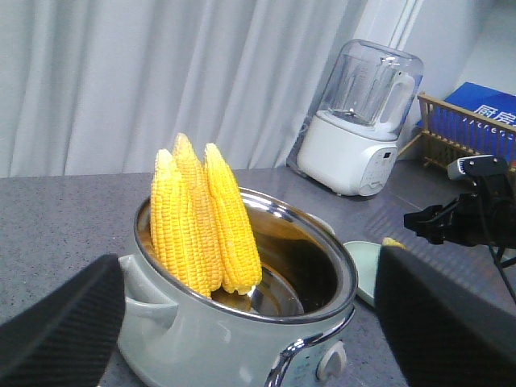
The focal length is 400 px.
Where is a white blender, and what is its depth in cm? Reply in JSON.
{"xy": [348, 152], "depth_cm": 93.3}
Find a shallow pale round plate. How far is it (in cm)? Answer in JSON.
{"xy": [363, 251], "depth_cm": 72.7}
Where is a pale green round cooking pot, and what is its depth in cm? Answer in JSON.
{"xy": [271, 336], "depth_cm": 31.5}
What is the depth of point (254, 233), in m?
0.510
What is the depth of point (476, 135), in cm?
129.4
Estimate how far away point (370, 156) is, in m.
0.917
